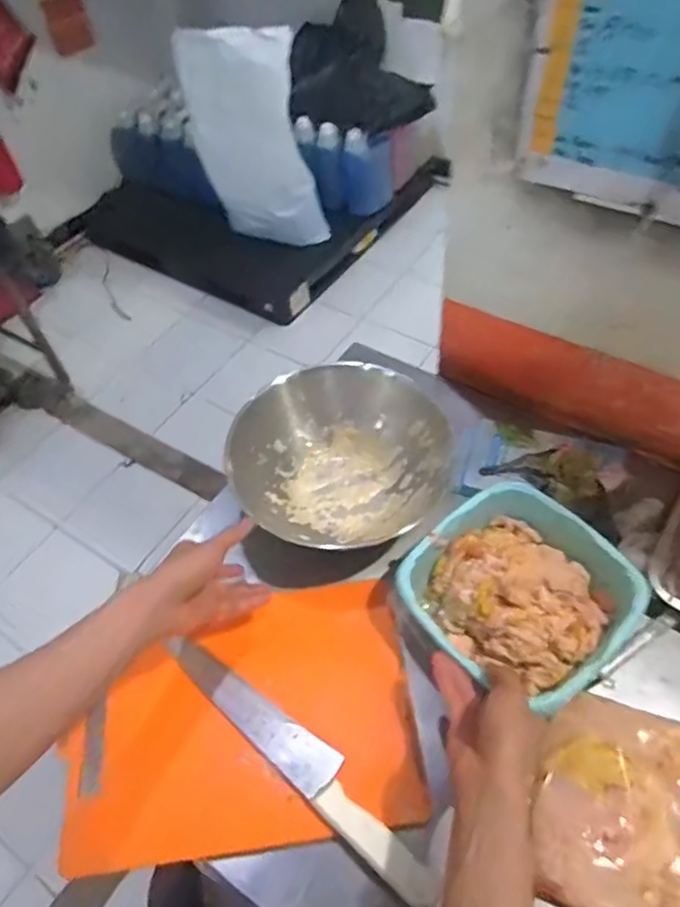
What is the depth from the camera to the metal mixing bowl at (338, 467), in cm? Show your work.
Opposite edges: (224, 456), (454, 456)
True size across the view ~ 28.7 cm
Apparent size = 454 - 224 = 230 px
Focal length ~ 620 px
Depth = focal length * true size / apparent size = 620 * 28.7 / 230 = 77.4 cm
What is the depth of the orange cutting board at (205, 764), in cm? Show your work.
Opposite edges: (62, 755), (407, 698)
True size across the view ~ 36.2 cm
Apparent size = sqrt((407 - 62)**2 + (755 - 698)**2) = 350 px
Depth = focal length * true size / apparent size = 620 * 36.2 / 350 = 64.1 cm
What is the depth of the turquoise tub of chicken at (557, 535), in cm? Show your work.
Opposite edges: (439, 523), (605, 665)
True size across the view ~ 22.8 cm
Apparent size = sqrt((605 - 439)**2 + (665 - 523)**2) = 218 px
Depth = focal length * true size / apparent size = 620 * 22.8 / 218 = 64.8 cm
